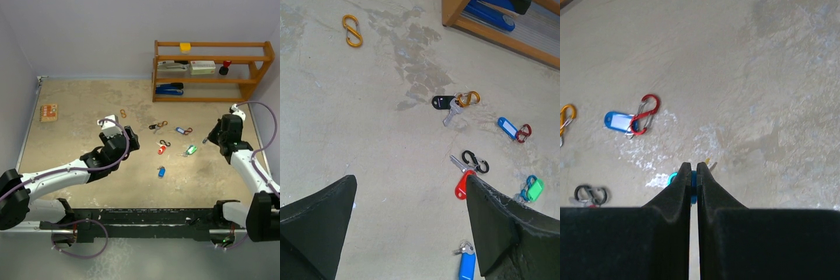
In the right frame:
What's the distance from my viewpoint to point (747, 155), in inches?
Around 9.5 inches.
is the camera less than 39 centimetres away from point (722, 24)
Yes.
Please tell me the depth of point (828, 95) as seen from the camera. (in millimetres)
Around 217 millimetres.
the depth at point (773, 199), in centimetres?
Around 23.5 centimetres.
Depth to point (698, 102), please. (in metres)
Around 0.254 metres.
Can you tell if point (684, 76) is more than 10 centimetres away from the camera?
Yes.
